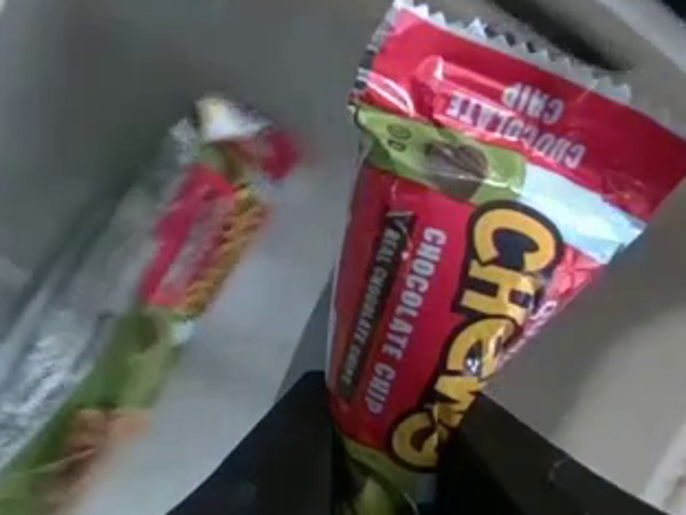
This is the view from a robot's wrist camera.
Q1. Distance from camera to the red bar seen at column 471, row 296: does it exceed 200 millimetres? Reply YES or NO.
A1. NO

Q2. What's the z-distance of the surface at column 326, row 1 from the camera?
A2. Approximately 159 millimetres.

Q3. depth from camera for the surface at column 425, row 496
A3. I'd say 86 millimetres.

Q4. I'd like the distance from the camera to the surface at column 100, row 318.
A4. Looks like 151 millimetres.

Q5. Let me know the depth of the surface at column 75, row 428.
A5. Its depth is about 152 millimetres.

Q6. How far does the camera sit from the surface at column 667, row 267?
A6. Depth: 158 millimetres.

Q7. From the camera, how far is the surface at column 31, row 458?
A7. Approximately 151 millimetres.

